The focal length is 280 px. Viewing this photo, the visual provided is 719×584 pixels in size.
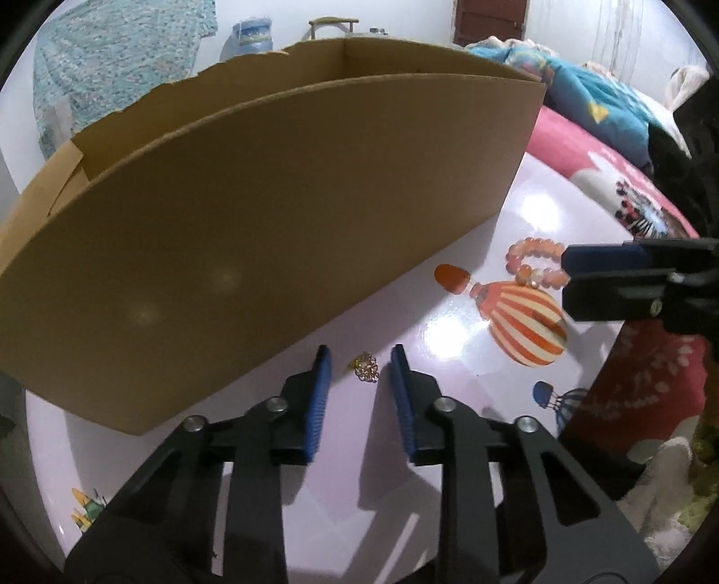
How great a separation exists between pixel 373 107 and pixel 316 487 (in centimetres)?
13.9

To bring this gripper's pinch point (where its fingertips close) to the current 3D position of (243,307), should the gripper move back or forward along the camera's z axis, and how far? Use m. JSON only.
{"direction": "back", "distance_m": 0.042}

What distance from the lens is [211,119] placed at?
41mm

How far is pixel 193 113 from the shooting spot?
0.580 feet

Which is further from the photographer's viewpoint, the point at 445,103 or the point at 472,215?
the point at 472,215

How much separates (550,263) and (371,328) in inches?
5.62

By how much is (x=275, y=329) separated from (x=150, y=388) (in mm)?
61

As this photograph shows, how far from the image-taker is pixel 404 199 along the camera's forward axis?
104 millimetres

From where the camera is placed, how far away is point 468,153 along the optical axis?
0.109 meters

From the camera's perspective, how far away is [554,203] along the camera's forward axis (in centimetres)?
20.1

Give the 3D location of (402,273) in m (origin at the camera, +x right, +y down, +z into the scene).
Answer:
(0.024, -0.007, 0.158)

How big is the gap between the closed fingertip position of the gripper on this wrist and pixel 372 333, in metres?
0.015

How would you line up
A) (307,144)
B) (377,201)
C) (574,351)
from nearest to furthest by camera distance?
(307,144) → (377,201) → (574,351)

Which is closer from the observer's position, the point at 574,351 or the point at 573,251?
the point at 573,251

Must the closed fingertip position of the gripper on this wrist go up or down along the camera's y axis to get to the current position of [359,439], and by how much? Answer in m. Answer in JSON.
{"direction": "down", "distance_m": 0.033}

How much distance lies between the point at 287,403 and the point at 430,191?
3.94 inches

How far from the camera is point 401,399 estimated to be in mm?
92

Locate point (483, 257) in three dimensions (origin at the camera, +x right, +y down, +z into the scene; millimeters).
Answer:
(81, -19, 170)

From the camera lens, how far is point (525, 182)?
21.7 centimetres

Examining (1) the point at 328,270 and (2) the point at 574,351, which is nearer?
(1) the point at 328,270

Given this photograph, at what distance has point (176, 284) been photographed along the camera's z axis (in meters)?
0.063

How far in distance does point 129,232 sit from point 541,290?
0.203m

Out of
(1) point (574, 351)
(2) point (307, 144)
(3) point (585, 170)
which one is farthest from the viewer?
(3) point (585, 170)

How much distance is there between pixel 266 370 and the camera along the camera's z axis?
12.5 centimetres

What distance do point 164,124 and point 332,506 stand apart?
0.295 m

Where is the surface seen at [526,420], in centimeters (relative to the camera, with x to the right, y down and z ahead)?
(5.0, 4.1, 6.6)

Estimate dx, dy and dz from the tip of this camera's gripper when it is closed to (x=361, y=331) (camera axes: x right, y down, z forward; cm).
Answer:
(0.0, -1.2, 0.9)
